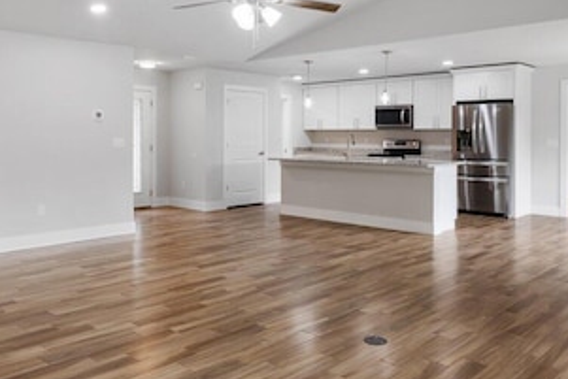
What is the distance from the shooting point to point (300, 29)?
7.14 metres

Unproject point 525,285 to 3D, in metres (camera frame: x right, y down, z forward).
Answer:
(2.05, 0.79, 4.88)

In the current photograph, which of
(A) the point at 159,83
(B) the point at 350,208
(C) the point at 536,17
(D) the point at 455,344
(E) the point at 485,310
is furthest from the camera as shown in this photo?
(A) the point at 159,83

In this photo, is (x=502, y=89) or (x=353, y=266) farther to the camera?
(x=502, y=89)

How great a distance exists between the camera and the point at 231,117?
31.0 ft

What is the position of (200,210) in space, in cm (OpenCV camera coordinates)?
(-147, 33, 919)

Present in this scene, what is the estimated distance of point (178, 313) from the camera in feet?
12.9

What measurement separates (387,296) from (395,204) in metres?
3.09

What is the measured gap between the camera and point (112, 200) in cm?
691

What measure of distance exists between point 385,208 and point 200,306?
3994 mm

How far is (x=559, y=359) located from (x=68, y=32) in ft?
18.7

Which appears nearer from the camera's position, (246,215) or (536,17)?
(536,17)

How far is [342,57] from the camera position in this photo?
776cm

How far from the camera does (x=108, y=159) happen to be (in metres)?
6.83

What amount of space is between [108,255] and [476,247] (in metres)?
4.16

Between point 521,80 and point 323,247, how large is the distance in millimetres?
4727

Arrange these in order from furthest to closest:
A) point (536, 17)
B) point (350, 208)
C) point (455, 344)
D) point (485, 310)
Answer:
1. point (350, 208)
2. point (536, 17)
3. point (485, 310)
4. point (455, 344)

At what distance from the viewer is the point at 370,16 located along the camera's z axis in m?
6.53

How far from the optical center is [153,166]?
9602mm

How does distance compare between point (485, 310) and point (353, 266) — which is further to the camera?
point (353, 266)

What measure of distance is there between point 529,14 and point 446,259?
260cm

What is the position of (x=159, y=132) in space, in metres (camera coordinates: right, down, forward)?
(-2.32, -1.07, 9.57)

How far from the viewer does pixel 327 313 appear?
13.2 ft
